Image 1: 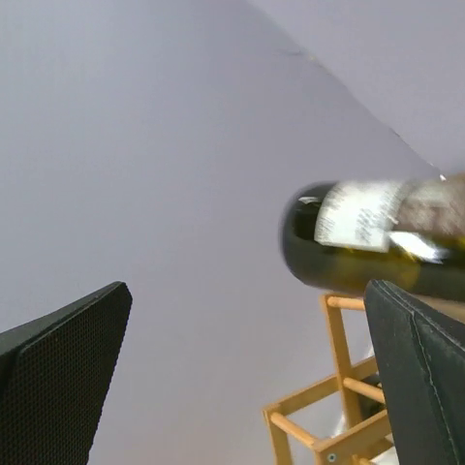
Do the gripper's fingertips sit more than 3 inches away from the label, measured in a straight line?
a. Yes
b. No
a.

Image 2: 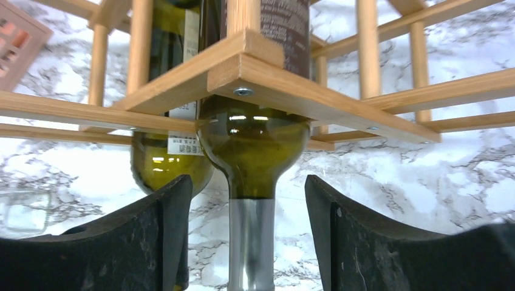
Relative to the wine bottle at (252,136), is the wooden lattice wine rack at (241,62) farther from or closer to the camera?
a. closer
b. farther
a.

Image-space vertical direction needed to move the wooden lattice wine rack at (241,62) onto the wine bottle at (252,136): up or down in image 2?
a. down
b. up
a.

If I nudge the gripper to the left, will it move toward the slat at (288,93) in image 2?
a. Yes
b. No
b.

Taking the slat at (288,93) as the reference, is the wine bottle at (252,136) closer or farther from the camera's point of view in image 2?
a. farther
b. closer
a.

